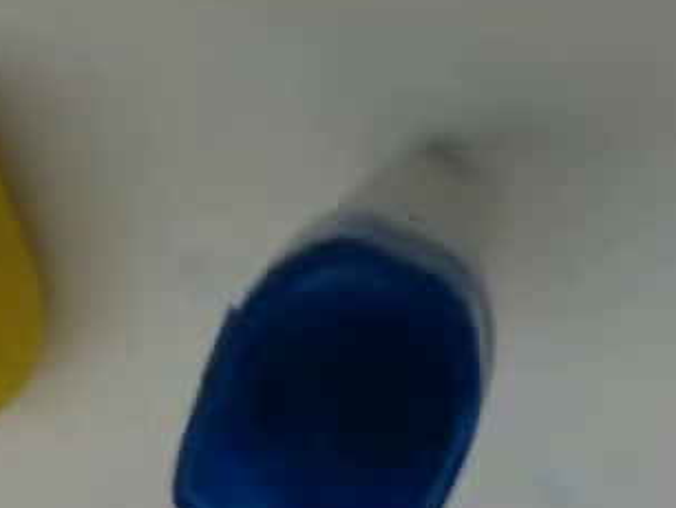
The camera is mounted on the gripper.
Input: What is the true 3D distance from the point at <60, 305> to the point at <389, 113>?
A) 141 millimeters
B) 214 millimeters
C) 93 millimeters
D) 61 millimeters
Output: C
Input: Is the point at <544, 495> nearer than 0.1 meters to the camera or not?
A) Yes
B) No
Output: B
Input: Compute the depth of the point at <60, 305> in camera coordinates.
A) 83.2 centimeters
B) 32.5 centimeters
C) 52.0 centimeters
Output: B
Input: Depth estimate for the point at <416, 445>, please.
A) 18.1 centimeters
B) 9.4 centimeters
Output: A
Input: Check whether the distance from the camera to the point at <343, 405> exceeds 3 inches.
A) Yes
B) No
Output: A
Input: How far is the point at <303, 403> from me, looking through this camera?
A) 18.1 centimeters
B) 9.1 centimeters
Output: A
